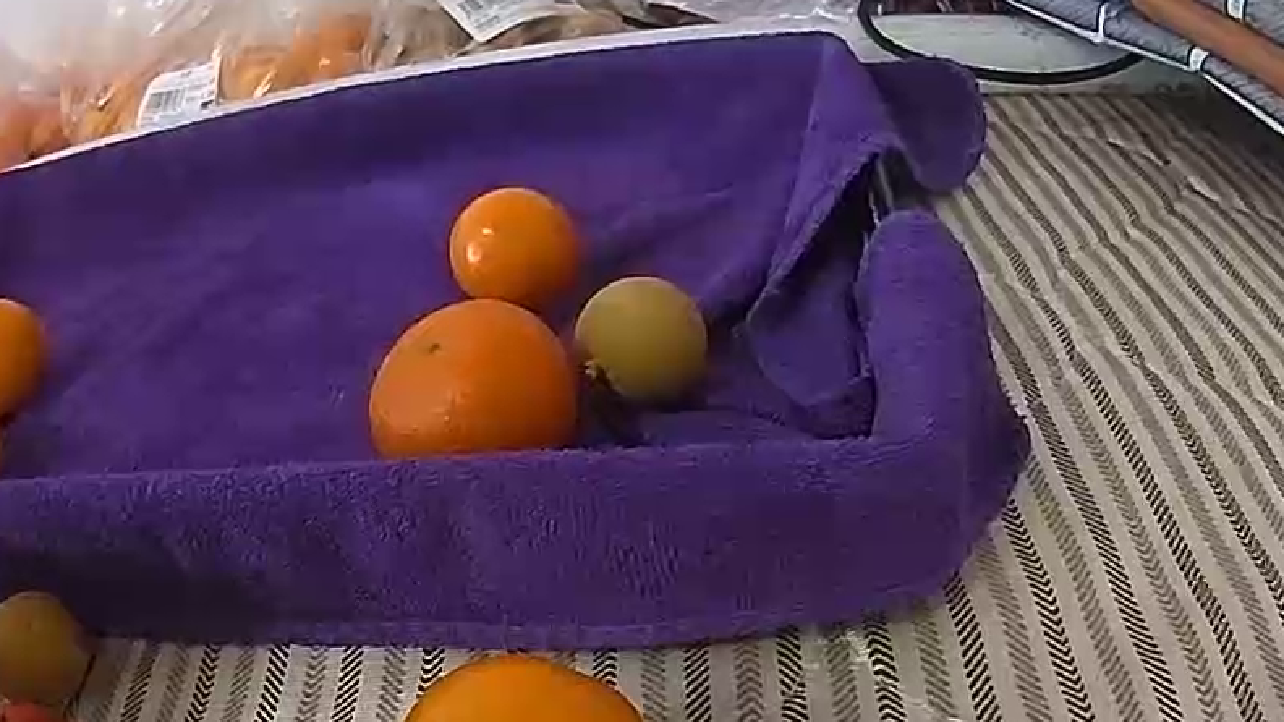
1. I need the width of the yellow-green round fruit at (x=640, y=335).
approximately 28 mm
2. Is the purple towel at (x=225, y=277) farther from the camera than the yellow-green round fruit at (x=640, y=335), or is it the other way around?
the purple towel
